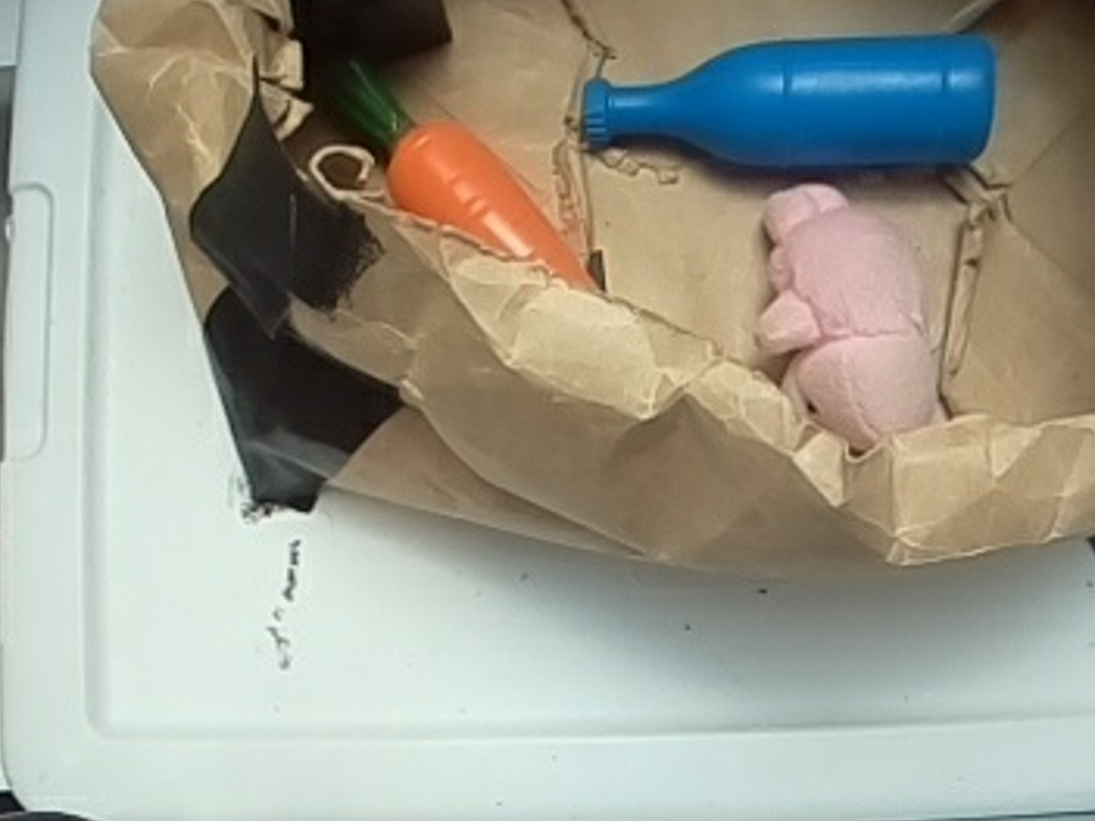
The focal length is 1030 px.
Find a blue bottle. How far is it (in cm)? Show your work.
Position in the image: (803, 101)
Endpoints: (581, 113), (995, 100)
Size in pixels = sqrt((995 - 581)^2 + (113 - 100)^2) = 414 px
Physical size: about 11.4 cm
Depth = focal length * physical size / size in pixels = 1030 * 11.4 / 414 = 28.4 cm
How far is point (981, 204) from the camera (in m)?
0.295
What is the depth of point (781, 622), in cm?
29.1
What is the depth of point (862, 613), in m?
0.291
